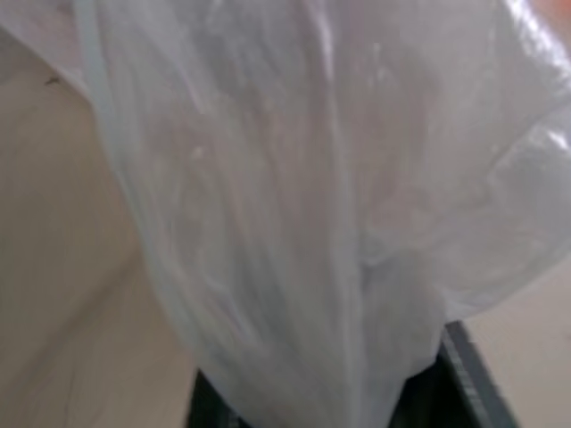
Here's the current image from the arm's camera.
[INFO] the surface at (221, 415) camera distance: 5.5 cm
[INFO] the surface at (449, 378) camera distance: 5.5 cm
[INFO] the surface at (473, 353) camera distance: 5.7 cm
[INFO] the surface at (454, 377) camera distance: 5.5 cm
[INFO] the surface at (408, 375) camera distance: 5.9 cm
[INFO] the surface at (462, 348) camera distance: 5.8 cm
